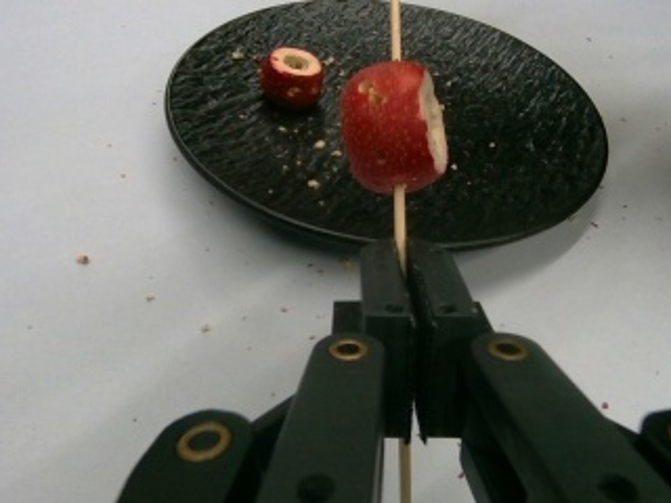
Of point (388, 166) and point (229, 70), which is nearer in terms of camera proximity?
point (388, 166)

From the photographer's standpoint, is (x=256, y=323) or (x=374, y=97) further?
(x=256, y=323)

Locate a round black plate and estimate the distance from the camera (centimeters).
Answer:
(527, 126), 22.4 centimeters

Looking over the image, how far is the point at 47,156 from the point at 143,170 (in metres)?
0.044

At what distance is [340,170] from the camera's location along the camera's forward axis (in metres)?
0.196

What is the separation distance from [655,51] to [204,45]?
1.046 feet

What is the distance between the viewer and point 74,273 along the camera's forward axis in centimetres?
16.8

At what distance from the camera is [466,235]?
6.36 inches

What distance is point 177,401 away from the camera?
5.47 inches

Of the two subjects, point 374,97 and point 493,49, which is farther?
point 493,49

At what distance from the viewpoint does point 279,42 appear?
0.257m

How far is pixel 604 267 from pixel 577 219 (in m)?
0.028

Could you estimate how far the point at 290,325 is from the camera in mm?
158

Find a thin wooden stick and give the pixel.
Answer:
(397, 214)

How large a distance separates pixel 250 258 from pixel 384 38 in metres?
0.177

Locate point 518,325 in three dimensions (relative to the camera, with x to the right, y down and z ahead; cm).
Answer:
(6.7, 2.7, 16.3)

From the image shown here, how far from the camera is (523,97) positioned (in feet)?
0.788

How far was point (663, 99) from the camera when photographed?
0.279 m

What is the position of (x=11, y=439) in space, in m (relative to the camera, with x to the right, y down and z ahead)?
(-0.090, 0.053, 0.130)
